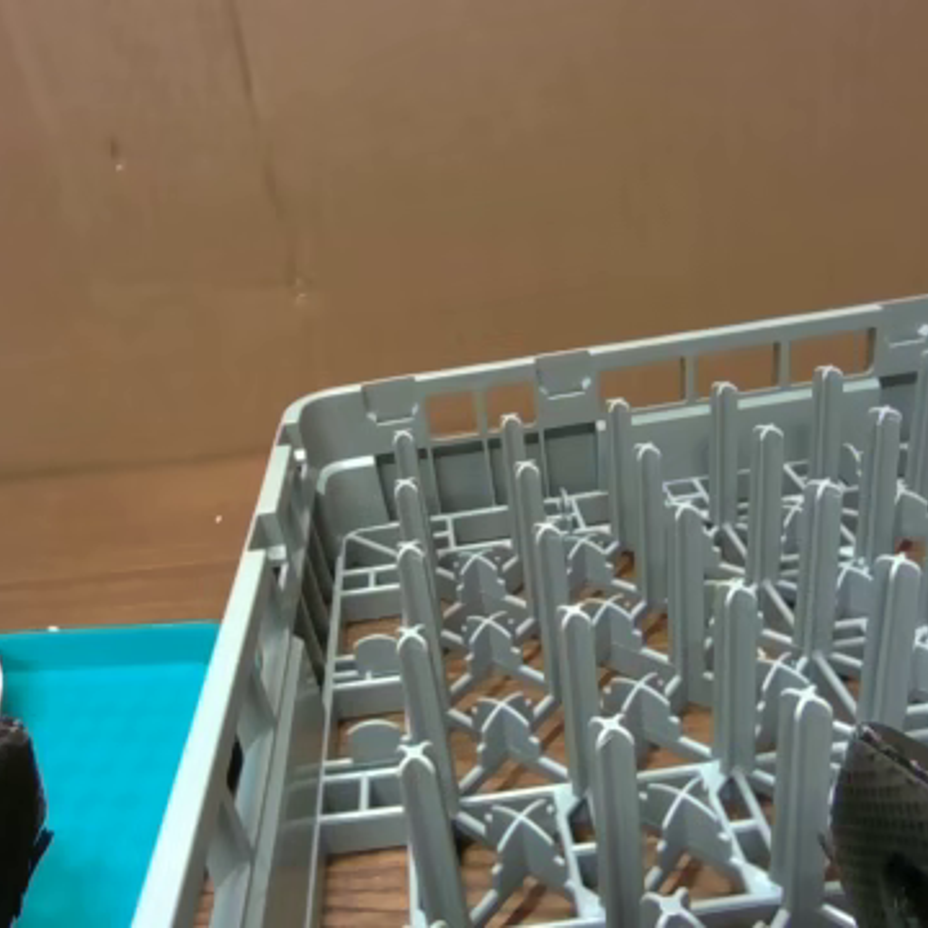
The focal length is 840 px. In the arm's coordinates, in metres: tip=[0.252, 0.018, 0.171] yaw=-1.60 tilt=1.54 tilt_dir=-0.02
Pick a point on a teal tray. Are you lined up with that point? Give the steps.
Teal tray: pixel (99, 681)
Going straight down, the gripper lands: below the image
Gap right in the image ≈ -0.200 m
Gap up in the image ≈ 0.254 m
Image right, in the arm's axes = (cos(yaw), sin(yaw)) = (cos(-1.60), sin(-1.60)) = (-0.029, -1.000)
Image up, in the arm's axes = (-sin(yaw), cos(yaw)) = (1.000, -0.029)
Move = gap right × image right + gap up × image up = -0.200 × (-0.029, -1.000) + 0.254 × (1.000, -0.029) = (0.260, 0.193) m
New position = tip + move = (0.252, 0.018) + (0.260, 0.193) = (0.512, 0.211) m
Length of the move = √(0.260² + 0.193²) = 0.324 m
Lined up (within 0.02 m)? 0.324 ≥ 0.02, so no
